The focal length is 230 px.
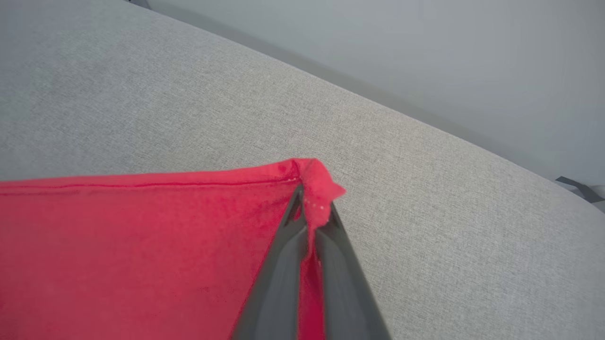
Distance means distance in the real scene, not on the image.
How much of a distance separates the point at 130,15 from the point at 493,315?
0.538 meters

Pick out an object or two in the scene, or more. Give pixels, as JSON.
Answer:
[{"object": "garment", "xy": [142, 236]}]

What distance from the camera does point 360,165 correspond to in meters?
0.243

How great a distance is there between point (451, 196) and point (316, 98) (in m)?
0.182

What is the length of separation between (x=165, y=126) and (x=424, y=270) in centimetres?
28.9

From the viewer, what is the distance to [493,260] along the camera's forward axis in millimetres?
221

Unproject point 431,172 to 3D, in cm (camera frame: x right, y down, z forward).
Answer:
(14.2, 0.4, 25.1)

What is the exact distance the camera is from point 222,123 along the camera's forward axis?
0.243m

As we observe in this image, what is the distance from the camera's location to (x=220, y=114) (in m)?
0.247

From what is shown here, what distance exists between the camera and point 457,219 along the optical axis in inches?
9.17

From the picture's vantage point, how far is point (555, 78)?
0.288 meters

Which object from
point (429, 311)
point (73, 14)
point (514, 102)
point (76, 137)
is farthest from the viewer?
point (514, 102)

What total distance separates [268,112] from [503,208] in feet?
0.904

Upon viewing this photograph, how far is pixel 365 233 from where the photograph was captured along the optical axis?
0.217m

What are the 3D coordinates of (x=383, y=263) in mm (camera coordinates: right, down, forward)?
(74, 86, 209)

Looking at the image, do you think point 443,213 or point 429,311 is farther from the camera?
point 443,213

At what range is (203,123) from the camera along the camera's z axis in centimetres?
24.0

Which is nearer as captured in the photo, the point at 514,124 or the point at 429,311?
the point at 429,311
